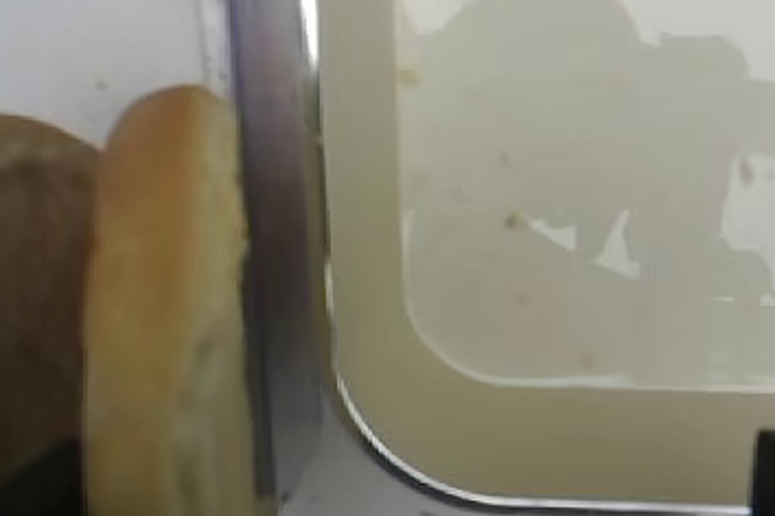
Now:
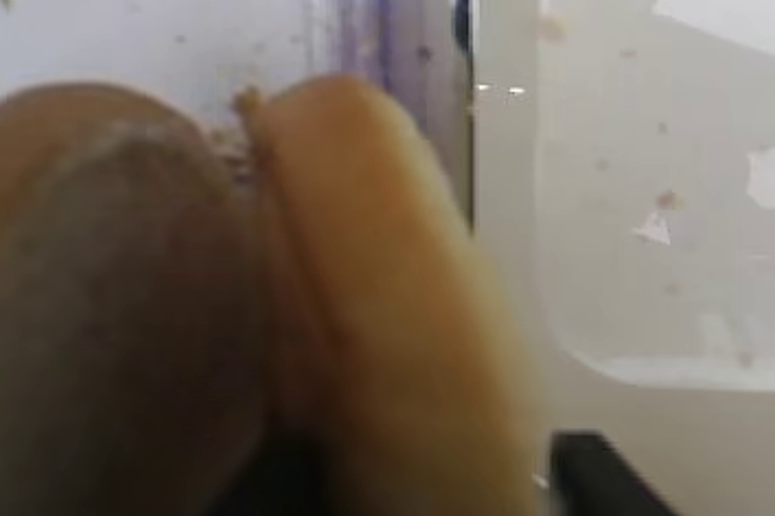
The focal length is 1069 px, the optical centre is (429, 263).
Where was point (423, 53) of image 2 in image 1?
[294, 96]
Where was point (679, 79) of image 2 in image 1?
[516, 118]
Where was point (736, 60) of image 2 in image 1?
[562, 102]
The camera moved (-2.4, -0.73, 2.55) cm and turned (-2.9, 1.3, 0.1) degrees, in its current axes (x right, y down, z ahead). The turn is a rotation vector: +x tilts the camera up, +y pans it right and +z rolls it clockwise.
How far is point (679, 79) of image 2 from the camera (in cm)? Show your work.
Match in image 1: (516, 118)
Lens distortion: small
Corrected for the turn = (516, 118) rotated by (2.9, -1.3, -0.1) degrees = (492, 63)
Shift in x = 492 − 679 = -187 px
Pixels from centre = 492 − 429 = 63 px
Depth = (focal length × move right − pixels from centre × move ahead) / shift = (1069 × (-2.4) − 63 × 2.55) / (-187) = (-2565.6 − 160.65) / (-187) = -2726.25 / (-187) = 14.6 cm
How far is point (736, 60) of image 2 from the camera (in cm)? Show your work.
Match in image 1: (562, 102)
Lens distortion: small
Corrected for the turn = (562, 102) rotated by (2.9, -1.3, -0.1) degrees = (538, 46)
Shift in x = 538 − 736 = -198 px
Pixels from centre = 538 − 429 = 109 px
Depth = (focal length × move right − pixels from centre × move ahead) / shift = (1069 × (-2.4) − 109 × 2.55) / (-198) = (-2565.6 − 277.95) / (-198) = -2843.55 / (-198) = 14.4 cm
